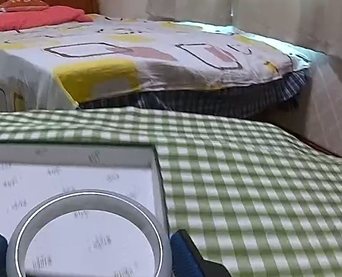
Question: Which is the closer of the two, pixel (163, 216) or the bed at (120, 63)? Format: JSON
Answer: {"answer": "pixel (163, 216)"}

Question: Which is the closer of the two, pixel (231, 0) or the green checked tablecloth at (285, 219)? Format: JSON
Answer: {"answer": "green checked tablecloth at (285, 219)"}

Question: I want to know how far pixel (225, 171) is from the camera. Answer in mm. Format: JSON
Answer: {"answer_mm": 404}

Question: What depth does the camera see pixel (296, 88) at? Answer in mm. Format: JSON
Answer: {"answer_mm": 1394}

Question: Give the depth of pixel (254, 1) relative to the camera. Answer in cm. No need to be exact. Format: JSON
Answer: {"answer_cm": 158}

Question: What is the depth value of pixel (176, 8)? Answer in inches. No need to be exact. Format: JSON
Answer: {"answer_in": 79}

